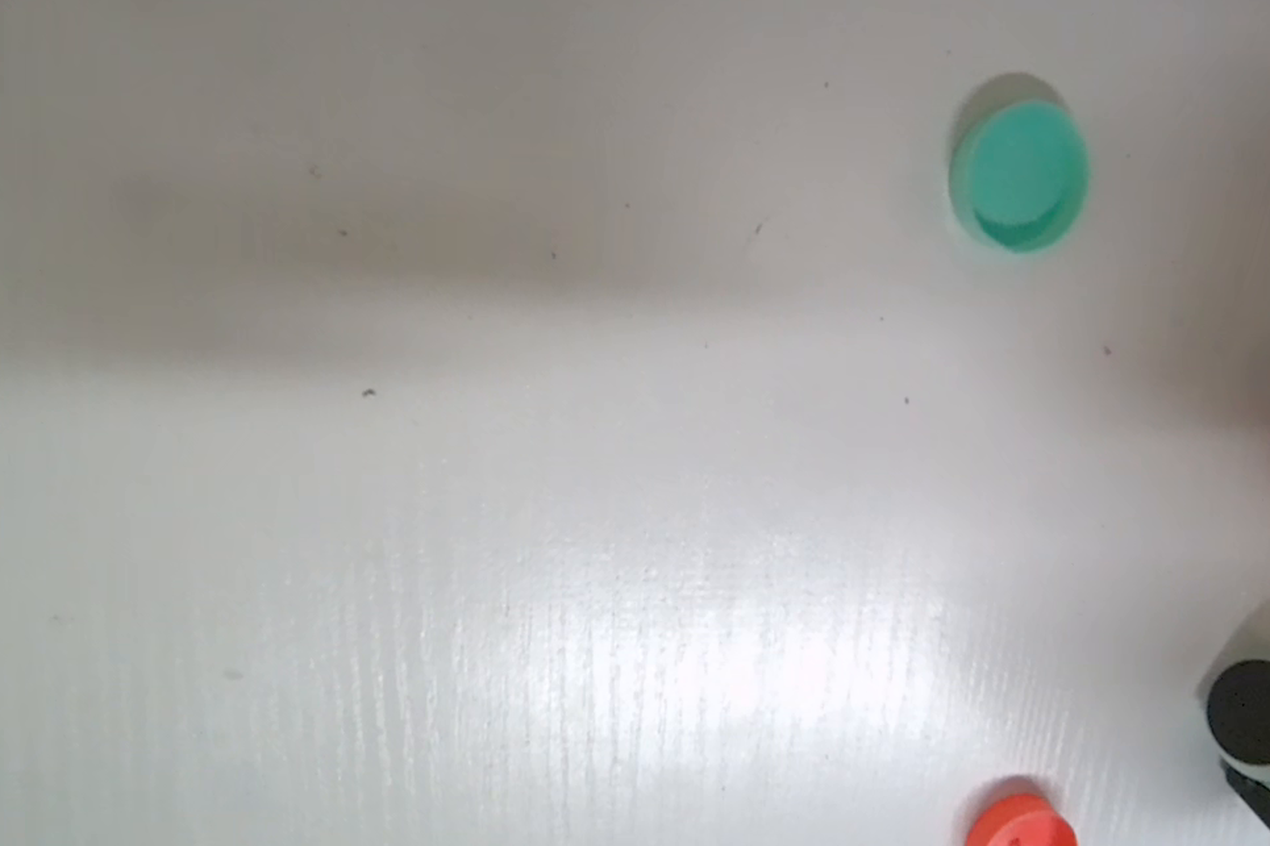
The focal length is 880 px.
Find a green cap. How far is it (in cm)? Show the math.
Location: (1020, 162)
Edge pixels: (956, 211), (1084, 147)
Span in the image = sqrt((1084 - 956)^2 + (211 - 147)^2) = 143 px
Actual span ≈ 2.9 cm
Depth = focal length * actual span / span in the image = 880 * 2.9 / 143 = 17.8 cm
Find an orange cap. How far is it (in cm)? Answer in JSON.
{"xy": [1020, 836], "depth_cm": 21.1}
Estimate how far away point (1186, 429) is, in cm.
20.0
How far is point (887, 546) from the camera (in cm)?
18.7
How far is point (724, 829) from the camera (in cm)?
19.3
